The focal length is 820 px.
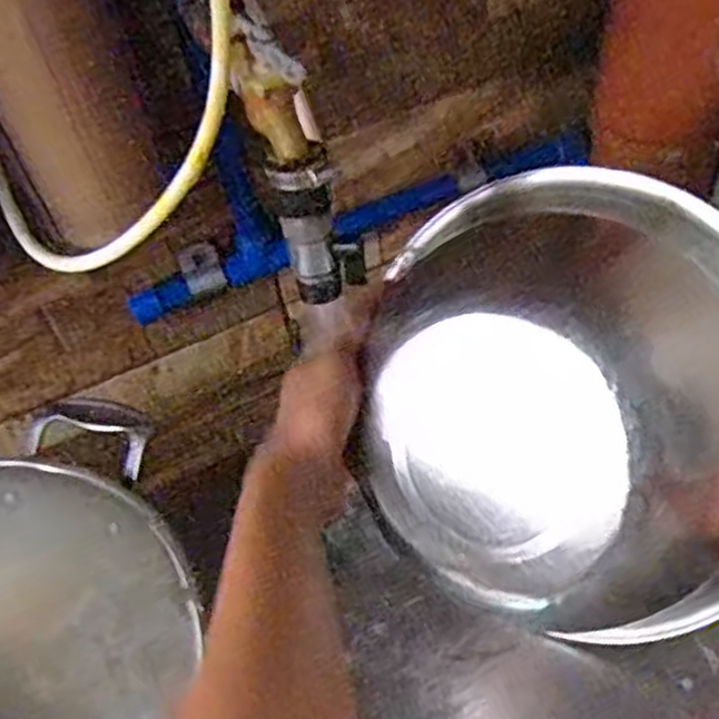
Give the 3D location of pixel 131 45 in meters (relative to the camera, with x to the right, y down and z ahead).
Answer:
(-0.118, -0.164, 0.433)

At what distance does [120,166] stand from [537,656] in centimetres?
37.3

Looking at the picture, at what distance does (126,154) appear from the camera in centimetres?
47.2

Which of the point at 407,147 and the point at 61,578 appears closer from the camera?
the point at 61,578

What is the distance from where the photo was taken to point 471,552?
0.40m

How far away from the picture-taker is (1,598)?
0.48m

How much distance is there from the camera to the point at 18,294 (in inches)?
23.85

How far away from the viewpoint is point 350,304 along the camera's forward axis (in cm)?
43.8

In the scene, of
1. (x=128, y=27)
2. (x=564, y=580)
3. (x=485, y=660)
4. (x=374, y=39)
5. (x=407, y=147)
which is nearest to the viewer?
(x=564, y=580)

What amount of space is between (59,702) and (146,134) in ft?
1.00

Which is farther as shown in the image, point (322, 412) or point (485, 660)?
point (485, 660)

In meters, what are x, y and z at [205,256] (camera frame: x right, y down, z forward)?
(-0.121, -0.081, 0.652)

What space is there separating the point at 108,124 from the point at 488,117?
1.078 ft

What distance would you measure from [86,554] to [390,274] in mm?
248

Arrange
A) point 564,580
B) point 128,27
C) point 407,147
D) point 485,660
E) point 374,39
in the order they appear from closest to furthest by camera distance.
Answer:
1. point 564,580
2. point 128,27
3. point 485,660
4. point 374,39
5. point 407,147

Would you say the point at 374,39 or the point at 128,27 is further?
the point at 374,39

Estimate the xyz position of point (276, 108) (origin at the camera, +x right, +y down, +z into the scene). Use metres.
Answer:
(-0.037, -0.112, 0.369)

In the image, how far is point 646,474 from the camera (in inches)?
13.65

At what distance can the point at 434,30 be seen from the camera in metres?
0.61

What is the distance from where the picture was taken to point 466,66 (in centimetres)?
63.8

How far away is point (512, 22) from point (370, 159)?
15.0 cm

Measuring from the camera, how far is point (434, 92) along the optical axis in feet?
2.11
